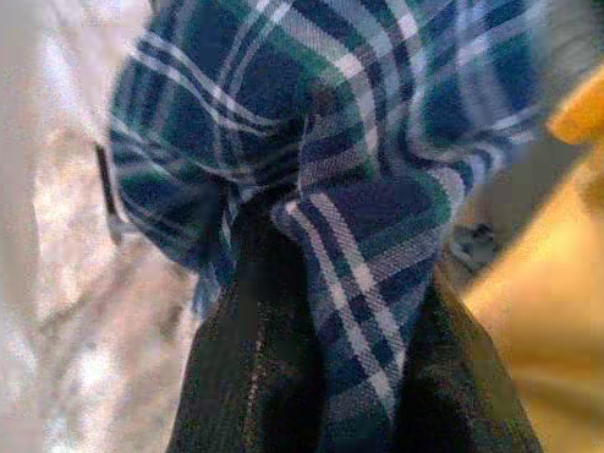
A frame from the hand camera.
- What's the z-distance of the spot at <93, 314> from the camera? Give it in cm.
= 80
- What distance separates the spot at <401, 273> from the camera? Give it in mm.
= 61
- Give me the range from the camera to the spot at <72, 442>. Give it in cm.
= 69
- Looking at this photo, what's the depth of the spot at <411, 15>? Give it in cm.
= 7
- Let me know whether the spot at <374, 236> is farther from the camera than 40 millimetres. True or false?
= True
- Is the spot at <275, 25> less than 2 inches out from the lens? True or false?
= False
